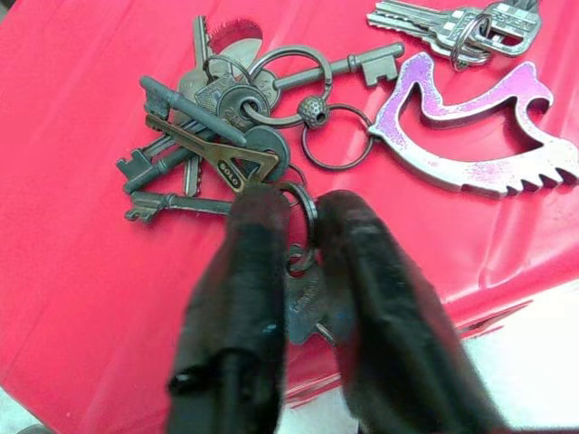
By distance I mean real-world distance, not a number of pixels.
1. Please give distance of the spot at pixel (358, 68) from the spot at pixel (64, 159). Answer in a sentence.
As the crow flies, the spot at pixel (358, 68) to the spot at pixel (64, 159) is 5 inches.
2. the depth at the spot at pixel (73, 161)? Answer in a sentence.
By my estimate, the spot at pixel (73, 161) is 6 inches from the camera.
3. How far into the scene is the spot at pixel (80, 185), counting from the camera? Answer in a sentence.
Seen from the camera, the spot at pixel (80, 185) lies at a depth of 6 inches.
4. Say which is nearer to the lens: the spot at pixel (358, 68) or the spot at pixel (288, 14). Answer in a sentence.
Of the spot at pixel (358, 68) and the spot at pixel (288, 14), the shallower in depth is the spot at pixel (358, 68).
